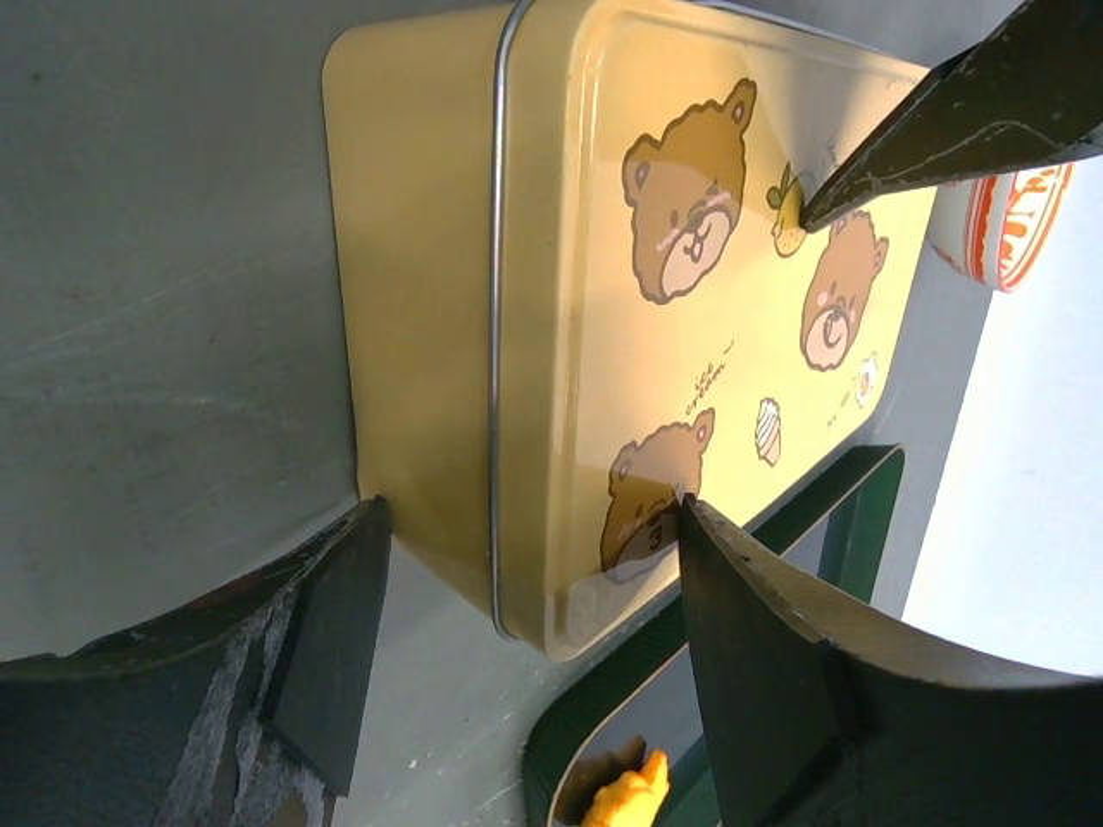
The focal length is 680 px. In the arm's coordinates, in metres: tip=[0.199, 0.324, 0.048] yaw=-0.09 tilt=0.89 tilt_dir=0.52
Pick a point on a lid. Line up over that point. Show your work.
Lid: at (695, 348)
Spot straight below the gripper: (534, 510)
Error right in the image ≈ 0.022 m
Error up in the image ≈ 0.038 m
Image right, in the arm's axes = (cos(yaw), sin(yaw)) = (cos(-0.09), sin(-0.09)) = (0.996, -0.090)
Image up, in the arm's axes = (-sin(yaw), cos(yaw)) = (0.090, 0.996)
Move = error right * image right + error up * image up = 0.022 * (0.996, -0.090) + 0.038 * (0.090, 0.996) = (0.025, 0.036) m
New position = tip + move = (0.199, 0.324) + (0.025, 0.036) = (0.224, 0.360) m
Distance to move = sqrt(0.025^2 + 0.036^2) = 0.044 m
Lined up to begin with (within 0.02 m)? 0.044 >= 0.02, so no
